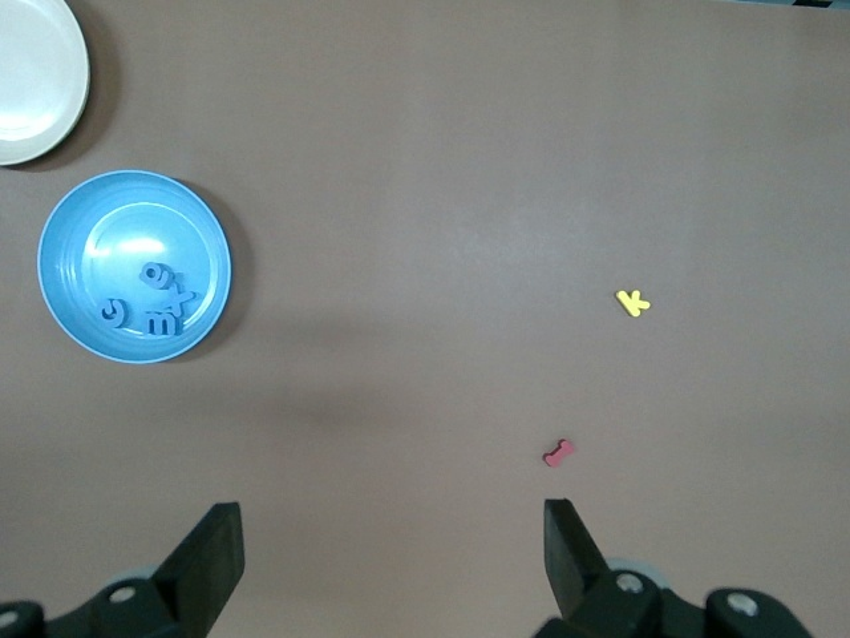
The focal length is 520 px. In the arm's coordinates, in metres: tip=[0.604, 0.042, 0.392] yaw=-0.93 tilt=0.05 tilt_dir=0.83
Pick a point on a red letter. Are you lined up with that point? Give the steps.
Red letter: at (558, 453)
Going straight down, the gripper lands at: (418, 353)
Error right in the picture ≈ 0.153 m
Error up in the picture ≈ -0.111 m
Picture right, in the arm's axes = (cos(yaw), sin(yaw)) = (cos(-0.93), sin(-0.93)) = (0.598, -0.802)
Picture up, in the arm's axes = (-sin(yaw), cos(yaw)) = (0.802, 0.598)
Move = error right × picture right + error up × picture up = 0.153 × (0.598, -0.802) + (-0.111) × (0.802, 0.598) = (0.002, -0.189) m
Goal = tip + move = (0.604, 0.042) + (0.002, -0.189) = (0.606, -0.147) m
Distance to move = √(0.002² + (-0.189)²) = 0.189 m
Lined up (within 0.02 m)? 0.189 ≥ 0.02, so no
